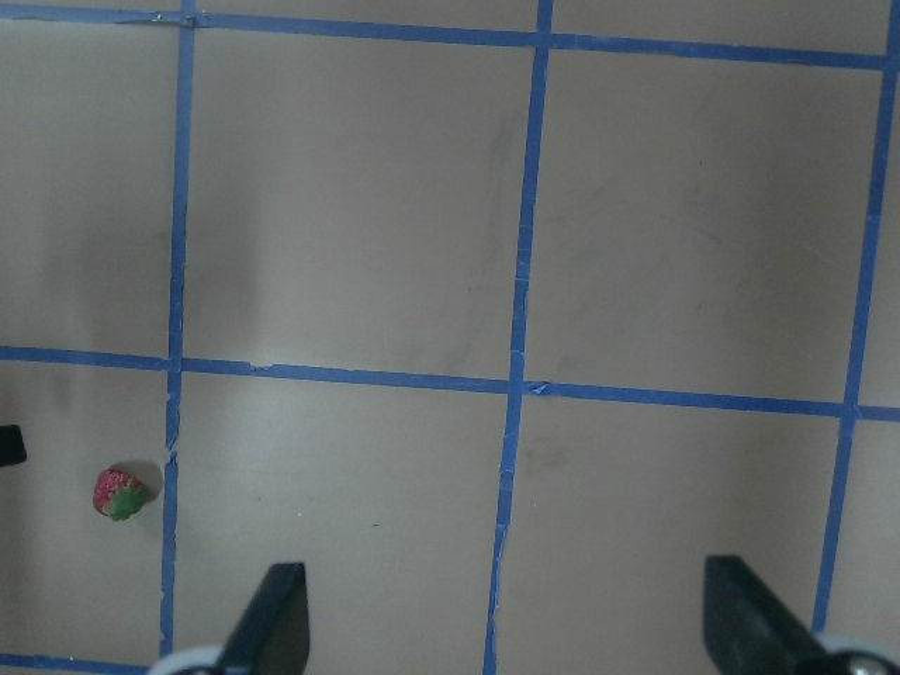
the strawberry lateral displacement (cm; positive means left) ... +24.6
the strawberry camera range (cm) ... 45.4
